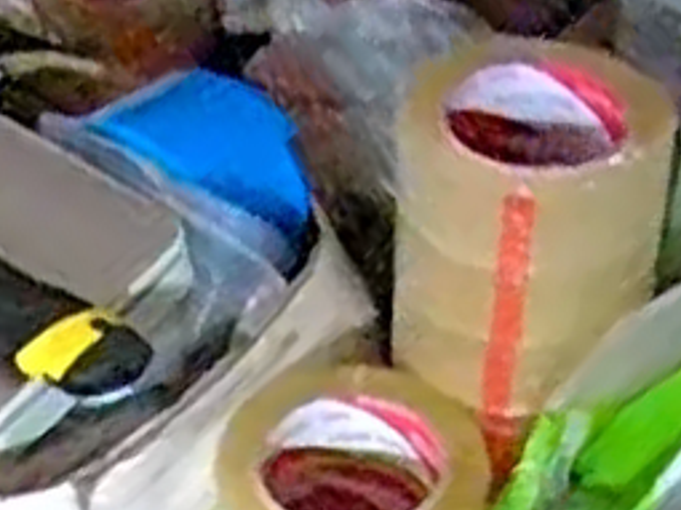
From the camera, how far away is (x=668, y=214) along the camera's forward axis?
0.735m

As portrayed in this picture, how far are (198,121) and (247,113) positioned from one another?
0.087ft

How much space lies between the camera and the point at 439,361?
747mm

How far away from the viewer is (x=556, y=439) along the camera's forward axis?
0.688 m

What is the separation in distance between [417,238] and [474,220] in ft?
0.127

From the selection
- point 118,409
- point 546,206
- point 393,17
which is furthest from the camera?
point 393,17

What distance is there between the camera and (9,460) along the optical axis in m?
0.734

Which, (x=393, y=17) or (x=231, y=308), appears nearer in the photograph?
(x=231, y=308)

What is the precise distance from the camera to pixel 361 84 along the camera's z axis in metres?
1.003

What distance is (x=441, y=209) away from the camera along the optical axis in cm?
70.6

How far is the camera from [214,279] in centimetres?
78.6

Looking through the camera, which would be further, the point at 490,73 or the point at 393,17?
the point at 393,17

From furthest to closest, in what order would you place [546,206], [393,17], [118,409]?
[393,17] → [118,409] → [546,206]

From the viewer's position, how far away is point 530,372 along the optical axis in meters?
0.735

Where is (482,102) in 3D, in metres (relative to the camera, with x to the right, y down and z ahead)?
(0.065, -0.070, 0.780)

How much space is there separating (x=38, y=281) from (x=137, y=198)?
0.229ft

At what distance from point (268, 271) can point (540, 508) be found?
0.586 ft

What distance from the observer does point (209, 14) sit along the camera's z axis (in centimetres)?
113.9

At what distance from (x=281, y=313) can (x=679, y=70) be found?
0.649ft

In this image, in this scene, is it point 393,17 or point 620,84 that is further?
point 393,17

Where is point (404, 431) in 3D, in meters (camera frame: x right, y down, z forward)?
(0.028, 0.077, 0.748)

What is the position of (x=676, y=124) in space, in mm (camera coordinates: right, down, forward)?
(141, -55, 710)

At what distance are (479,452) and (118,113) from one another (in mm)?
237
